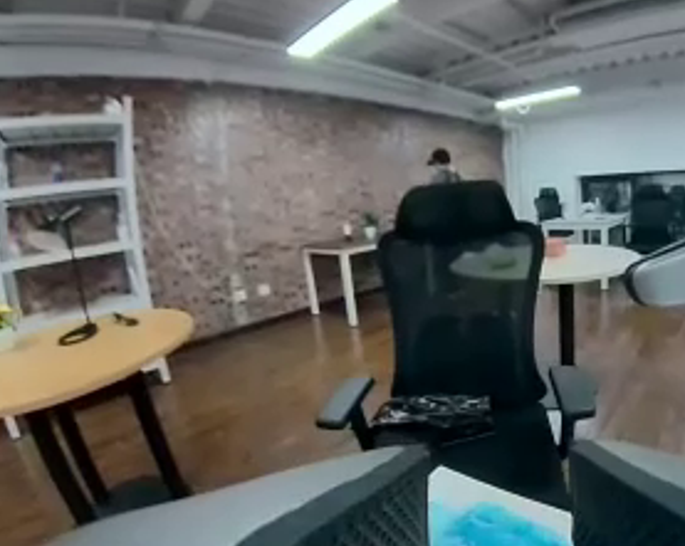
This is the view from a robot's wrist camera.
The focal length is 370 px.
| true distance the surface at (223, 154) to the surface at (199, 255) (metres) | 0.95 |
| farther from viewpoint the surface at (255, 137) vs the surface at (607, 268) | surface at (255, 137) |
| measured depth of the surface at (223, 154) (metres) | 3.59 |
| Euclidean the surface at (307, 203)–the surface at (607, 268) (metres) | 3.27 |
| camera depth of the surface at (609, 18) (metres) | 2.19 |
